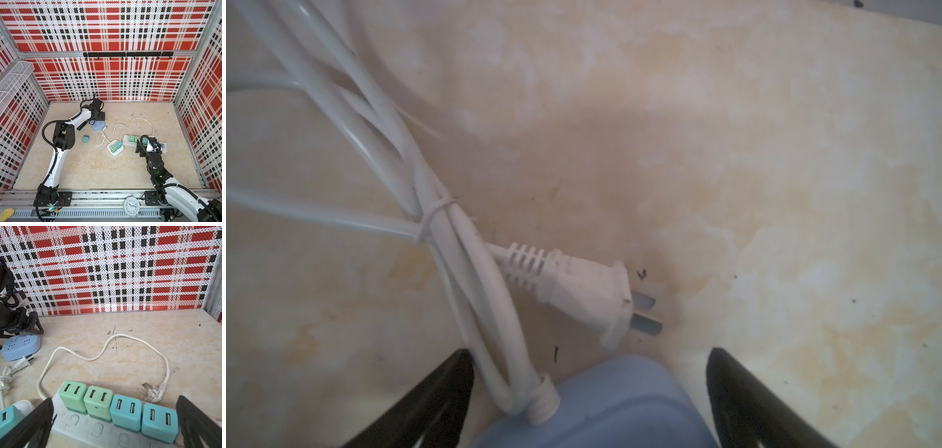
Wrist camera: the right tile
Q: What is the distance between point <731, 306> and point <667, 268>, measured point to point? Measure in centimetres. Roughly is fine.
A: 3 centimetres
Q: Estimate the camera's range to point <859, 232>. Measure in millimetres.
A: 117 millimetres
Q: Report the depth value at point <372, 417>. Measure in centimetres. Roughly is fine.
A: 9 centimetres
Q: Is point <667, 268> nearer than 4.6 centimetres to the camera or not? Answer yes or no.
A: no
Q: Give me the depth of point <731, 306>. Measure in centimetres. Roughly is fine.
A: 11 centimetres
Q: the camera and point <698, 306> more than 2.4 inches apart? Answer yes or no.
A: yes
